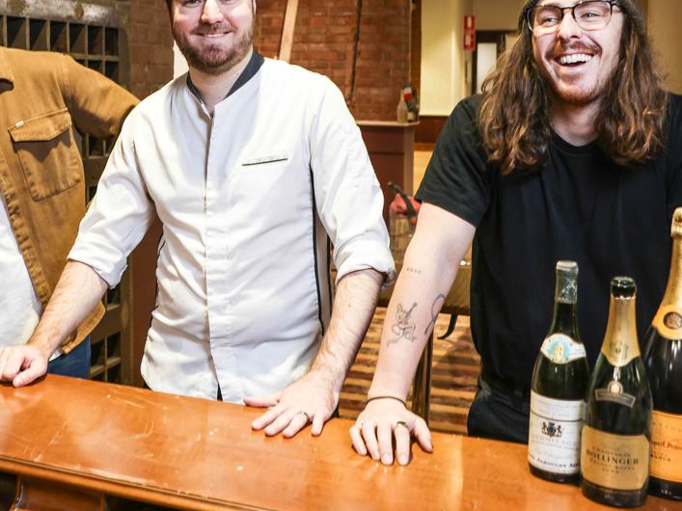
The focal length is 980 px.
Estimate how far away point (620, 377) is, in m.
1.191
